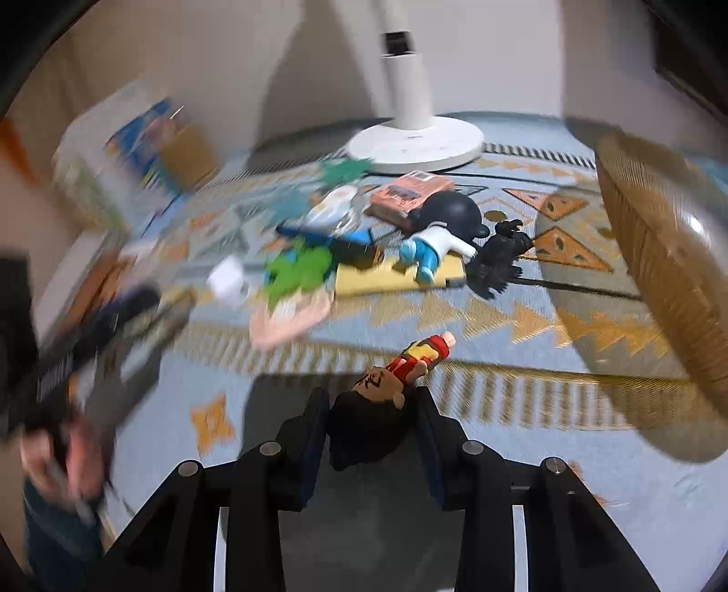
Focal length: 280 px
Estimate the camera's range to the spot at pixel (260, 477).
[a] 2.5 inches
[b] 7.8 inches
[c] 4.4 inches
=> a
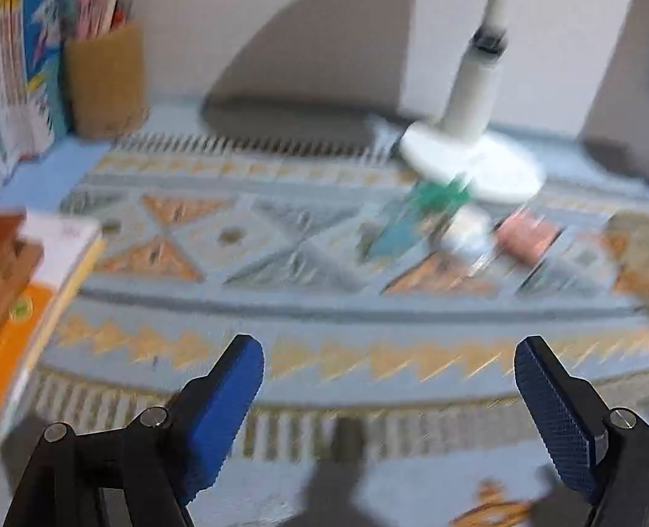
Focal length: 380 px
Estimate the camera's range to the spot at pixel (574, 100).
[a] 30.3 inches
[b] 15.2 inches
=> b
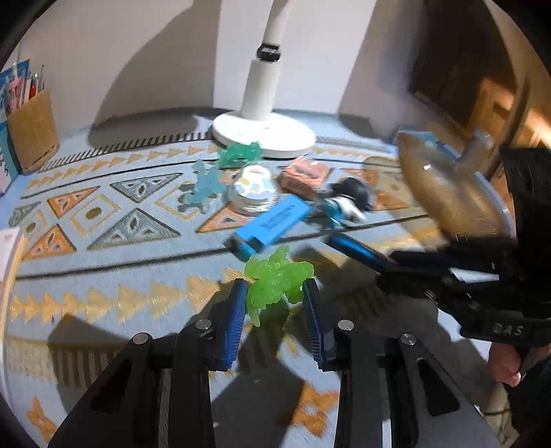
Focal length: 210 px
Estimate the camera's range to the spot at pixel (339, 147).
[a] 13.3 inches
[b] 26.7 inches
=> a
